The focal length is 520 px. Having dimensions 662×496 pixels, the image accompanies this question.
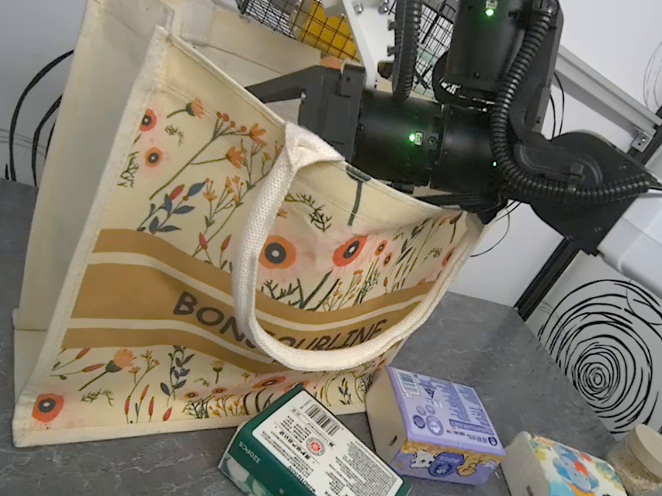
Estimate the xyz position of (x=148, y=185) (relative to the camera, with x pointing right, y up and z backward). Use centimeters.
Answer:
(-11.2, 3.5, -34.3)

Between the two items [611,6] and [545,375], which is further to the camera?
[545,375]

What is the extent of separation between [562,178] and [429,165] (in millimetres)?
87

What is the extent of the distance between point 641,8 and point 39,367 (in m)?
0.905

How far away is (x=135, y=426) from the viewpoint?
0.455 meters

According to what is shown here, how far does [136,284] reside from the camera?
38.0cm

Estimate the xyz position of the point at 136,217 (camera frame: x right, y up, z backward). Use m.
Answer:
(-0.123, 0.017, -0.351)

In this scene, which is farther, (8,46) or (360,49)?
(8,46)

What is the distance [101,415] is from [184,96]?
267 mm

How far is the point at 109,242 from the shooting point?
35.3 centimetres

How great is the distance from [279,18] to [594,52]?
55.8 centimetres

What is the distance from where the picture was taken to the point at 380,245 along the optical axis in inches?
15.15

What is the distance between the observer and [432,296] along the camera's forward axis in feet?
1.471

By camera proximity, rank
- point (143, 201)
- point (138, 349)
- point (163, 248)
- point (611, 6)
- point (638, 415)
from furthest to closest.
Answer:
point (638, 415) > point (611, 6) > point (138, 349) > point (163, 248) > point (143, 201)

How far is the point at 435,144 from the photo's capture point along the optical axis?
346mm

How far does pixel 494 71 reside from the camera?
328 millimetres

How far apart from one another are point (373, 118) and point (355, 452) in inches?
10.75

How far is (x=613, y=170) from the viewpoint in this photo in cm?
30.3

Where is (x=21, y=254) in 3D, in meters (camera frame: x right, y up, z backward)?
(-0.306, -0.008, -0.560)

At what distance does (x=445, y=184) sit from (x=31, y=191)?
513mm

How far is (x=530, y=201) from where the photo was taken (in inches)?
12.68

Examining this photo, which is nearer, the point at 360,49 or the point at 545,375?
the point at 360,49

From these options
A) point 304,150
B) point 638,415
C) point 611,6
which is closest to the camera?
point 304,150
